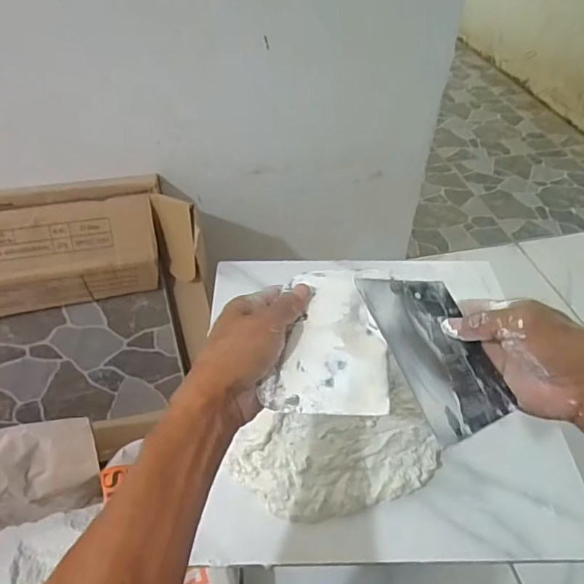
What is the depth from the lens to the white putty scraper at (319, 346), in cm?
37.7
